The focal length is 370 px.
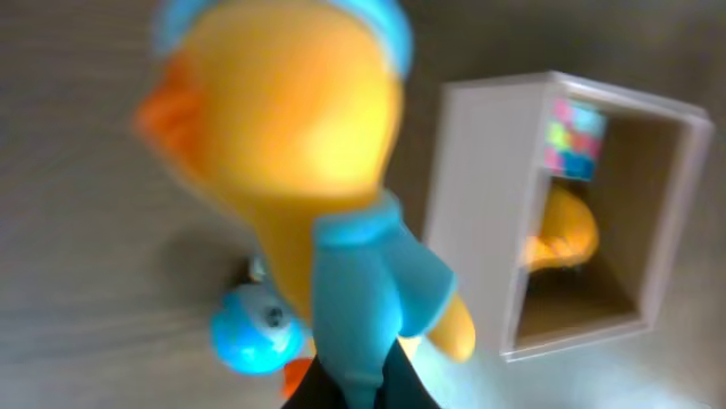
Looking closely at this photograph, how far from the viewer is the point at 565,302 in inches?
13.73

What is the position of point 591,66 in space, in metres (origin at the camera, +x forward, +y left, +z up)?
(0.375, -0.233, 0.143)

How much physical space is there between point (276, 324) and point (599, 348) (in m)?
0.482

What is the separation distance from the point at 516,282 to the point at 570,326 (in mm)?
108

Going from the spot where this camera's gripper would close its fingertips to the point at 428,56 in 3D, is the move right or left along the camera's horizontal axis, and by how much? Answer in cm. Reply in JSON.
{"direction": "right", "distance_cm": 5.2}

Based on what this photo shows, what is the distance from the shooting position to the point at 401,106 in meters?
0.291

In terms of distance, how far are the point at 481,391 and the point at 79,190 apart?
0.417 m

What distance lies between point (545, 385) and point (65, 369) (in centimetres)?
49.4

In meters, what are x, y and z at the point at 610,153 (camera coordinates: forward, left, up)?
(0.353, -0.238, 0.050)

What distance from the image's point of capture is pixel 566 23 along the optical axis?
34.8cm

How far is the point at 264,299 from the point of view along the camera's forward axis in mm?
230

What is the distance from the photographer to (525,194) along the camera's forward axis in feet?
0.737

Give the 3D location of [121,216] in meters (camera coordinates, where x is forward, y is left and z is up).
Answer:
(0.225, 0.149, -0.007)

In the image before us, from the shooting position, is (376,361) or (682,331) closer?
(376,361)

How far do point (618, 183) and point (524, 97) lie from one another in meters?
0.194

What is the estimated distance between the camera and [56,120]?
0.661 ft

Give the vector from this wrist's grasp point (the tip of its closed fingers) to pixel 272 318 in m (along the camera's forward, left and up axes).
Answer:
(0.131, 0.055, -0.036)

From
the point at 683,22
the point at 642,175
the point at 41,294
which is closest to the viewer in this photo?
the point at 41,294

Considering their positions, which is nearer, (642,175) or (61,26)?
(61,26)

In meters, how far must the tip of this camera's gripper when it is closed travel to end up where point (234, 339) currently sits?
0.150

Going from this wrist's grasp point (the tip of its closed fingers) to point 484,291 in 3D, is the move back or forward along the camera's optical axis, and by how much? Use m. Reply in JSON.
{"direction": "forward", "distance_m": 0.159}

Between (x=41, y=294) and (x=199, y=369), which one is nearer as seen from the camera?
(x=41, y=294)

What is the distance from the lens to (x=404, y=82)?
0.945ft

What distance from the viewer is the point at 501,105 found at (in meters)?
0.241

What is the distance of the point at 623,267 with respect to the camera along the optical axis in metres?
0.343

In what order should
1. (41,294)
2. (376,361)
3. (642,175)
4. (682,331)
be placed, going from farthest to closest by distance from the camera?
(682,331) → (642,175) → (41,294) → (376,361)

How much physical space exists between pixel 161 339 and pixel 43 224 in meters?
0.101
